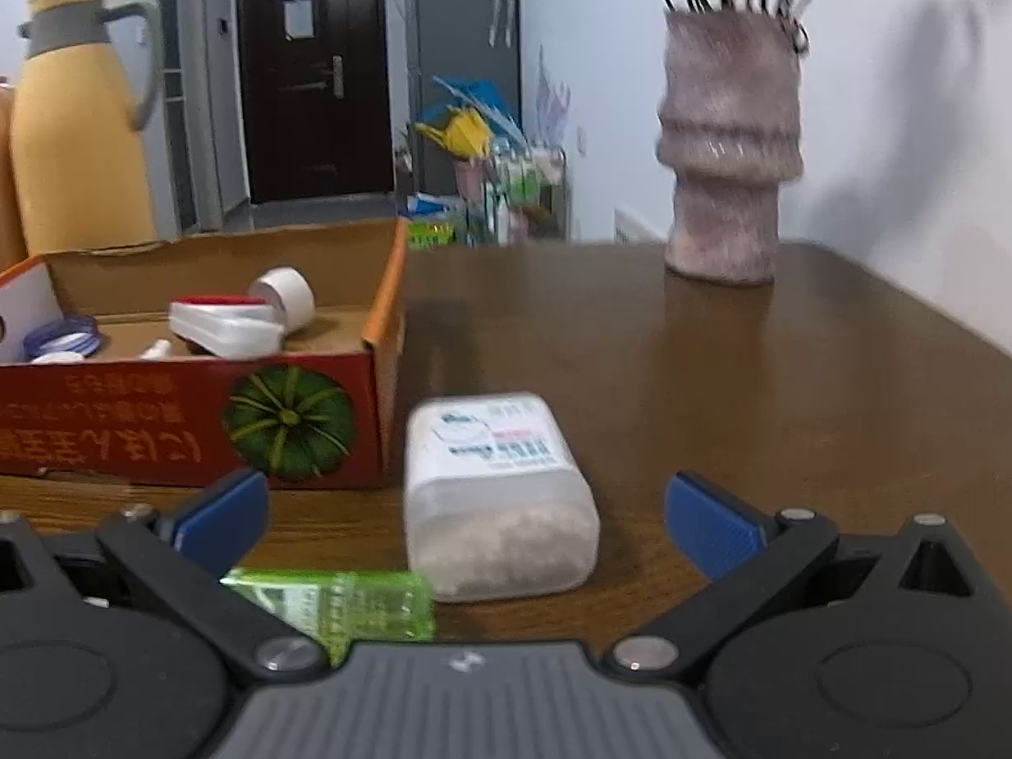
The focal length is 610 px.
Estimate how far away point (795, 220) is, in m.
0.72
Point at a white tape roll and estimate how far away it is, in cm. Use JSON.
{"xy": [282, 288], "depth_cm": 40.8}
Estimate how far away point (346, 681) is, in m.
0.05
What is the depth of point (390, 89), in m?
4.43
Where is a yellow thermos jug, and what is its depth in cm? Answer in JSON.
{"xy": [77, 117], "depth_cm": 44.2}
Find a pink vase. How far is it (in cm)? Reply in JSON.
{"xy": [729, 114], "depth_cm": 44.7}
